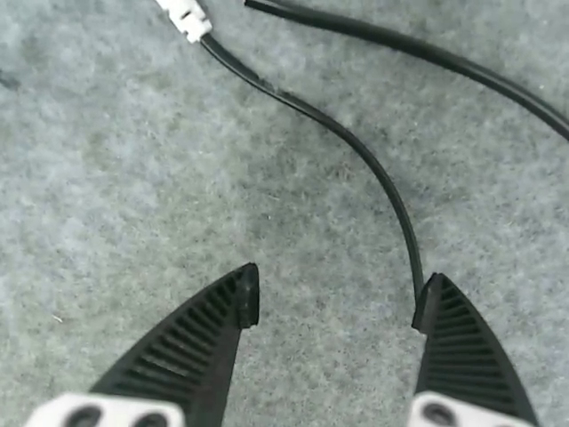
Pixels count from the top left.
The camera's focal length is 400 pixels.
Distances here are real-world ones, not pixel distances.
point (19, 190) → point (211, 295) length:
8.0 centimeters
camera range to point (458, 111):
13.3 centimeters
point (211, 295) vs point (19, 190) farther:
point (19, 190)
point (190, 245) camera range:
13.9 centimeters
